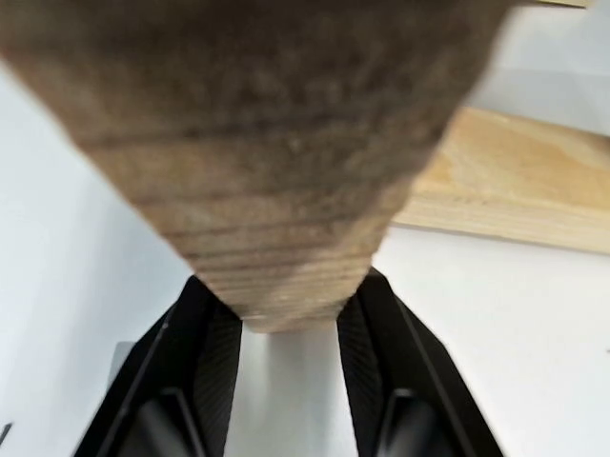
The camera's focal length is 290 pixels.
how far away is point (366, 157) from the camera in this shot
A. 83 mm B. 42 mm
B. 42 mm
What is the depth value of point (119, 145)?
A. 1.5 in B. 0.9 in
A. 1.5 in
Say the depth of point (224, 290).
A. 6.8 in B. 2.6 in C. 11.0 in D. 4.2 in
B. 2.6 in
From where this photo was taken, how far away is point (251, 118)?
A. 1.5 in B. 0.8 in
A. 1.5 in
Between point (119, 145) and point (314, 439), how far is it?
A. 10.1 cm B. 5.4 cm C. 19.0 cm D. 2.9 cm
A. 10.1 cm
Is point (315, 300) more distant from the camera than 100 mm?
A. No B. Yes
A. No
